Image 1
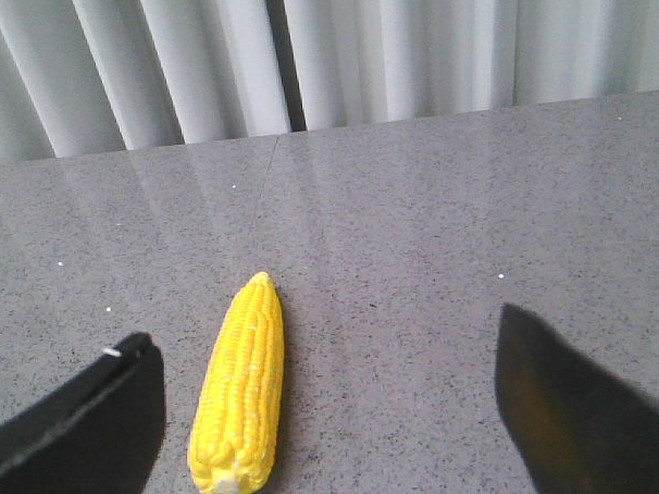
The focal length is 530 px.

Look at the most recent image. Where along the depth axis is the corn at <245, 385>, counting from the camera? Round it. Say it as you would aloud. thirty-two centimetres
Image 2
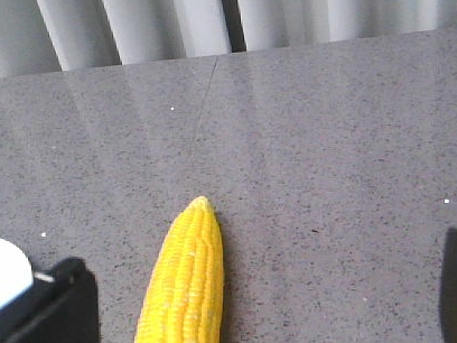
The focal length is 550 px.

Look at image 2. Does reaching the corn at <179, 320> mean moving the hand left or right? left
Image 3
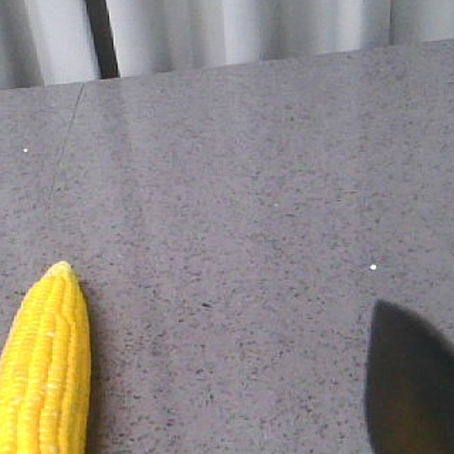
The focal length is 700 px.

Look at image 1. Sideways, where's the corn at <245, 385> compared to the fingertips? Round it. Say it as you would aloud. five centimetres to the left
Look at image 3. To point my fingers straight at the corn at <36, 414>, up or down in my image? down
